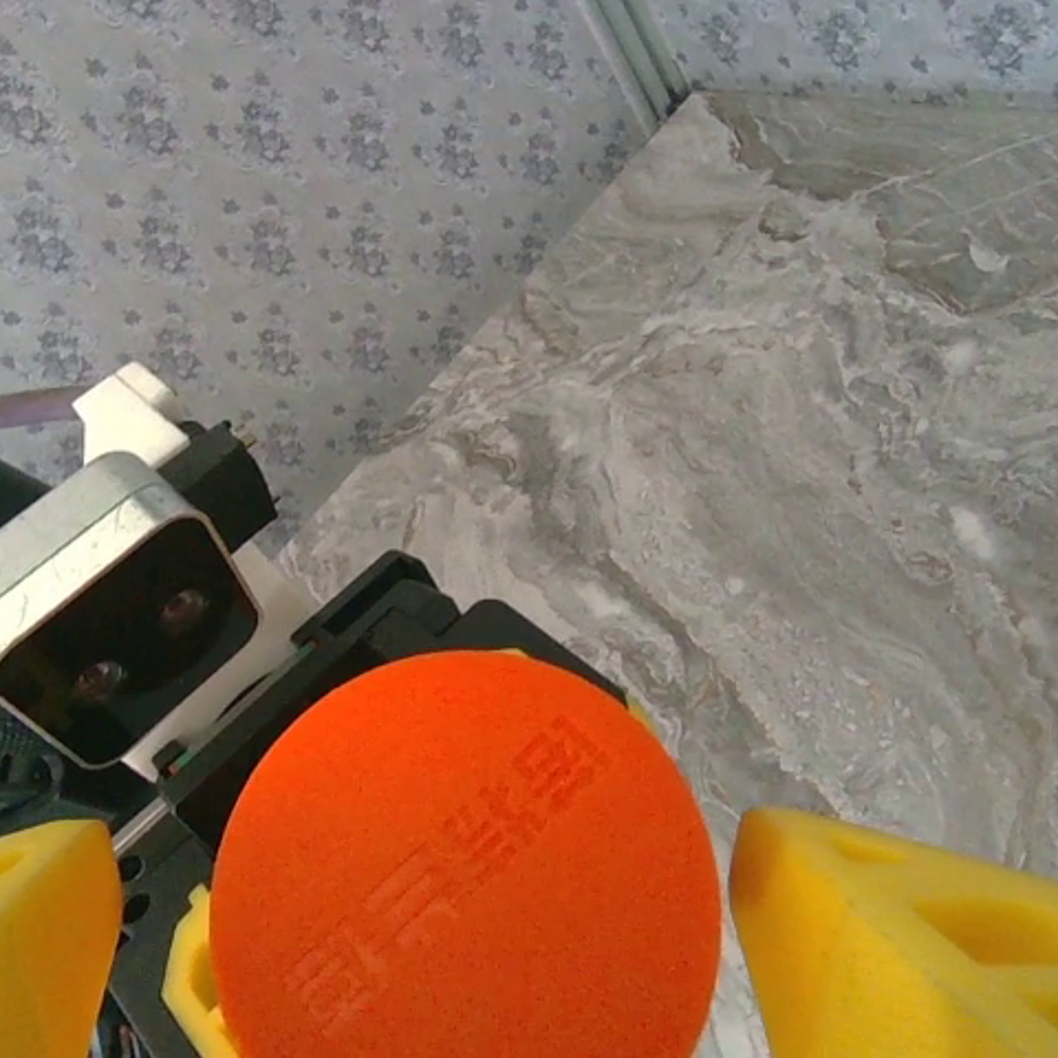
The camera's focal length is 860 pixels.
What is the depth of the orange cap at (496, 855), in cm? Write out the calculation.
True span ≈ 4.6 cm
Edges: (219, 855), (710, 855)
Apparent span = 710 - 219 = 491 px
Distance from the camera = focal length × true span / apparent span = 860 × 4.6 / 491 = 8.1 cm
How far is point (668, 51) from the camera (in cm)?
75.4
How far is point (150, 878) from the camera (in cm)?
16.0
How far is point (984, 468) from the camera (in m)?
0.423
